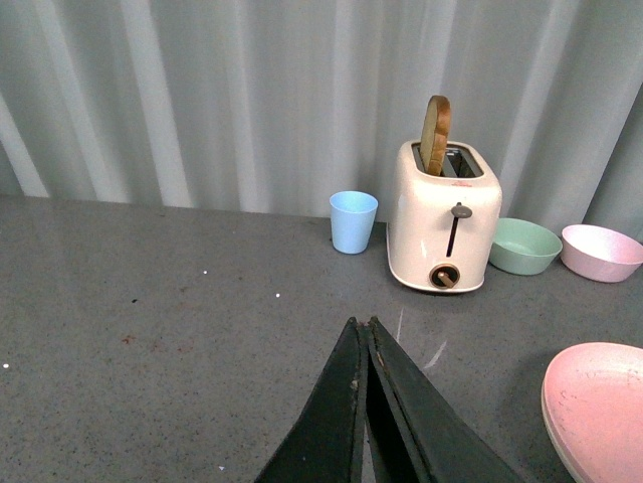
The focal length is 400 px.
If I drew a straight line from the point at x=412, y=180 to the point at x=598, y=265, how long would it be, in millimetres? 336 mm
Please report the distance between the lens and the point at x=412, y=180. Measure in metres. 0.518 m
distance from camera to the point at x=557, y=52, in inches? 23.1 in
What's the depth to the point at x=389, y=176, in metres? 0.729 m
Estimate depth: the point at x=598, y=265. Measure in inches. 23.8 in
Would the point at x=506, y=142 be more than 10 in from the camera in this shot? Yes
